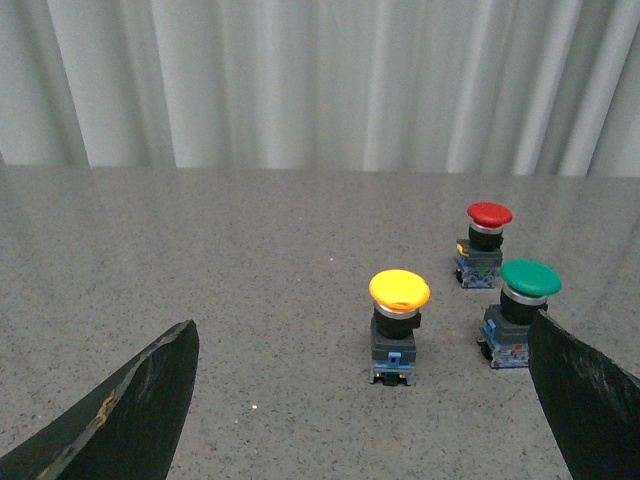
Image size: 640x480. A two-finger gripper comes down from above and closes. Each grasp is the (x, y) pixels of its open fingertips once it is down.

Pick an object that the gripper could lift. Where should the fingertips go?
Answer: [[350, 315], [439, 330]]

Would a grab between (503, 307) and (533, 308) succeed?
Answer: No

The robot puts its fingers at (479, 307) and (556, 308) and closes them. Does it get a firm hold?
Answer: Yes

